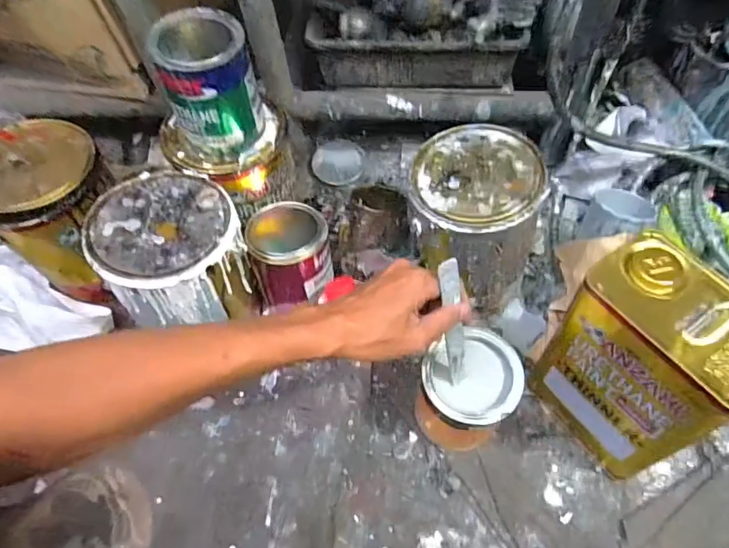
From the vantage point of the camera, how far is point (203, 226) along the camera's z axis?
57.7 centimetres

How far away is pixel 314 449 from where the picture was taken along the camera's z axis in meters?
0.63

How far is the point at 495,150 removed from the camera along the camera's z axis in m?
0.60

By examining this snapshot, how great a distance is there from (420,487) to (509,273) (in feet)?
0.95

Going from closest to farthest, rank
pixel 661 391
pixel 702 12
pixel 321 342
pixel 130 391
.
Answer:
pixel 130 391 < pixel 321 342 < pixel 661 391 < pixel 702 12

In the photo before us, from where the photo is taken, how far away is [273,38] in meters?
0.71

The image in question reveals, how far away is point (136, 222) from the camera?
0.58 meters

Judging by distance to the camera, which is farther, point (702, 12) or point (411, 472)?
point (702, 12)

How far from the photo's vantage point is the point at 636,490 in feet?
1.88

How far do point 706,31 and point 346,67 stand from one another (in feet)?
1.69

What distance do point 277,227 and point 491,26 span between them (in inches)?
16.32

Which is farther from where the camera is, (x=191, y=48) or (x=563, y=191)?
(x=563, y=191)

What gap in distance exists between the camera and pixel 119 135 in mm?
906

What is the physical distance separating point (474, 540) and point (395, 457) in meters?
0.13

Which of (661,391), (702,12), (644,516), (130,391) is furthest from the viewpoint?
(702,12)

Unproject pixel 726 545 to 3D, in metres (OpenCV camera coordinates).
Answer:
(0.421, 0.315, 0.550)

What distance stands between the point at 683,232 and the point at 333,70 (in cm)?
56.6

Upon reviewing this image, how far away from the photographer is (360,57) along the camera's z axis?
28.64 inches

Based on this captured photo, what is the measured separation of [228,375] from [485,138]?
0.43 meters

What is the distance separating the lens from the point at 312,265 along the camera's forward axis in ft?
2.16

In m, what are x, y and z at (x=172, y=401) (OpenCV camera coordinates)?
(-0.119, 0.080, 0.313)

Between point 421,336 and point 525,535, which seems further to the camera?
point 525,535

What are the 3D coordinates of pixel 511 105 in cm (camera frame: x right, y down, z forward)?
(22.9, -26.1, 76.3)
